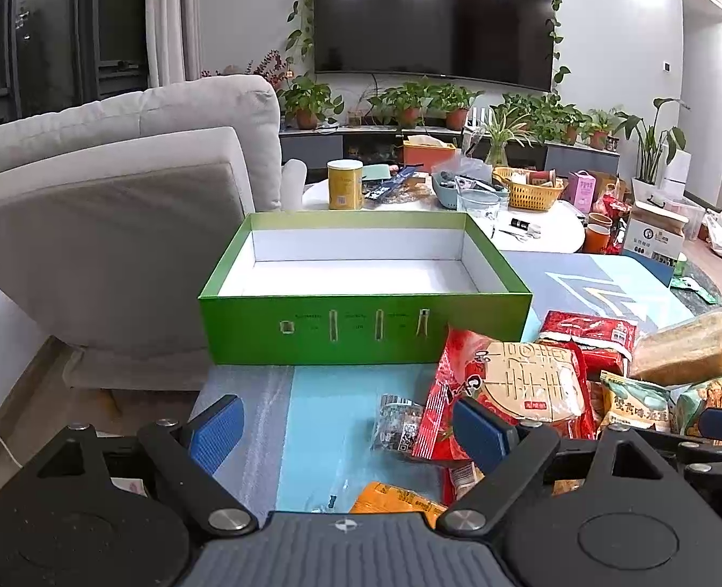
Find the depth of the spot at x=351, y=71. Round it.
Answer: ~2.2m
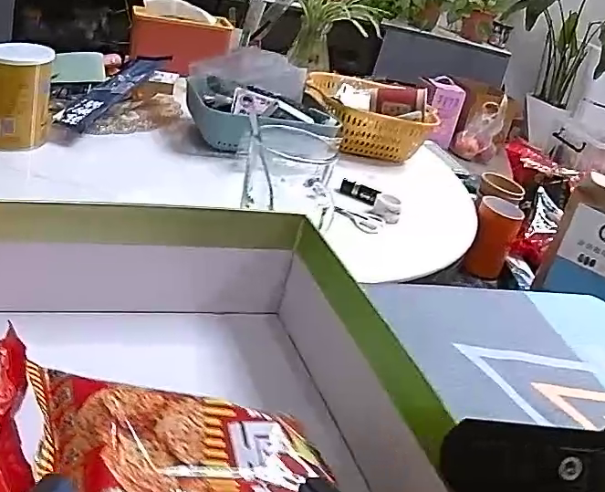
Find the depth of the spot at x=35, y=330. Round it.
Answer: ~0.3m
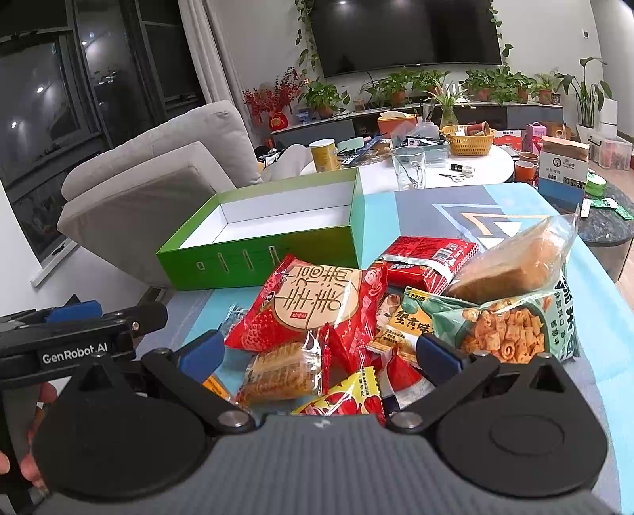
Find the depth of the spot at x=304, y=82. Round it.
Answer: ~2.0m
